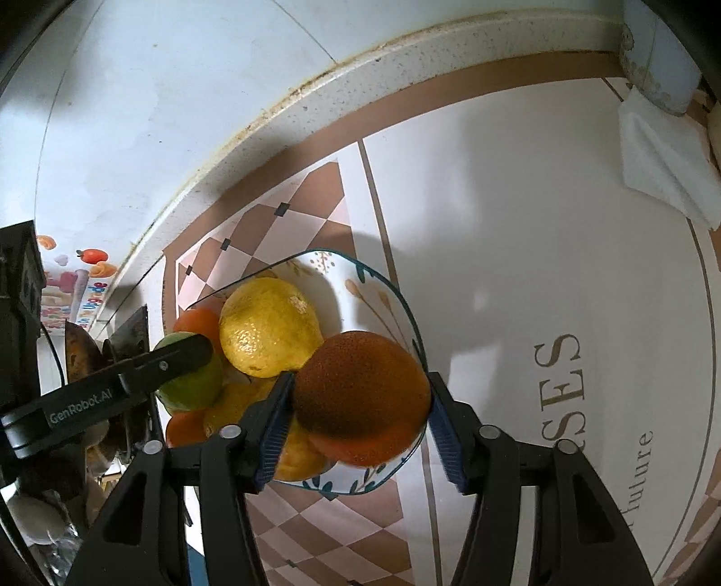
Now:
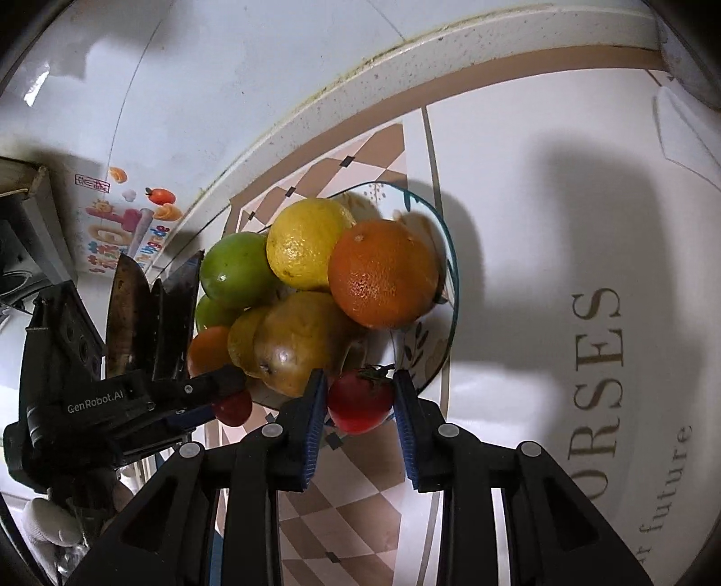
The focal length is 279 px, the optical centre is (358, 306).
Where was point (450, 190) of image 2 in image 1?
[399, 244]
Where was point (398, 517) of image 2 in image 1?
[404, 544]
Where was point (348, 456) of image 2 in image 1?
[347, 506]
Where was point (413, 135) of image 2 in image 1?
[352, 176]
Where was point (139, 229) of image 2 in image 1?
[77, 288]
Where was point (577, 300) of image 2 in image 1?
[539, 350]
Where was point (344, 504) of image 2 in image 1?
[353, 542]
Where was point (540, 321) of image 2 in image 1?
[504, 375]
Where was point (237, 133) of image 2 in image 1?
[160, 184]
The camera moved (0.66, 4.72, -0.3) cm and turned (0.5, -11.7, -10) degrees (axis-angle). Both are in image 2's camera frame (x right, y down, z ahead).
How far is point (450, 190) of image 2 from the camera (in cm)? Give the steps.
Same point in image 1: (399, 244)
Lens distortion: too large to triangulate
Depth ~ 16.4 cm
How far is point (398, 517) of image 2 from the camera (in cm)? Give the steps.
Same point in image 1: (404, 544)
Lens distortion: too large to triangulate
Depth ~ 14.4 cm
